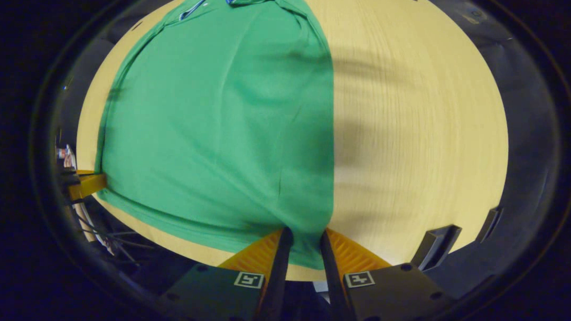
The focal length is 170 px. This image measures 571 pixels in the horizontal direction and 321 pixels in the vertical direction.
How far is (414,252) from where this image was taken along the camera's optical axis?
0.127m

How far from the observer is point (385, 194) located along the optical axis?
5.06 inches

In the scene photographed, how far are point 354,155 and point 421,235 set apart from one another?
0.454ft

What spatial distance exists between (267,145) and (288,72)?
0.076 m

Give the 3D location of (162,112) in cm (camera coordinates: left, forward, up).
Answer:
(13.8, 14.4, 5.8)

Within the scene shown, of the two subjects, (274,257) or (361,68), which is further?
(361,68)

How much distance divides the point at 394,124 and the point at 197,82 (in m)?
0.195

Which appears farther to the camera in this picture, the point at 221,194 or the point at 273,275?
the point at 221,194

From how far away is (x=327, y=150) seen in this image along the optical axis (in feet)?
0.433

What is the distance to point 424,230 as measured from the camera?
0.411 feet

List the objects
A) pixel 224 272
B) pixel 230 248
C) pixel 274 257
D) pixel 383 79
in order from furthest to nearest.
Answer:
pixel 230 248 → pixel 383 79 → pixel 274 257 → pixel 224 272

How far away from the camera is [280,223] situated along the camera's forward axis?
0.459ft

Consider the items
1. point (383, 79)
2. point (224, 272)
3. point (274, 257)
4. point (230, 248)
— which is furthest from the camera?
point (230, 248)

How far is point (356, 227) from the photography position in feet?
0.438

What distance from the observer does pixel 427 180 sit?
4.84 inches

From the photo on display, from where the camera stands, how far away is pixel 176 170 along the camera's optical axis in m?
0.147

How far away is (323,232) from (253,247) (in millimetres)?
61

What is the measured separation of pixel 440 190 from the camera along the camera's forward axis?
0.121 meters

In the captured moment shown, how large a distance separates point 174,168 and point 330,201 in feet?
0.508

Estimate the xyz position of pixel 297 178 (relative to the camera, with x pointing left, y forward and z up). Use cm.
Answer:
(-0.9, 13.5, -1.7)

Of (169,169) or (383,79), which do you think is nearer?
(383,79)

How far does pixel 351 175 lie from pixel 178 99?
0.189 m

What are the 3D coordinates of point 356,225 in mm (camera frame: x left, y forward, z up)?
(-63, 133, -68)
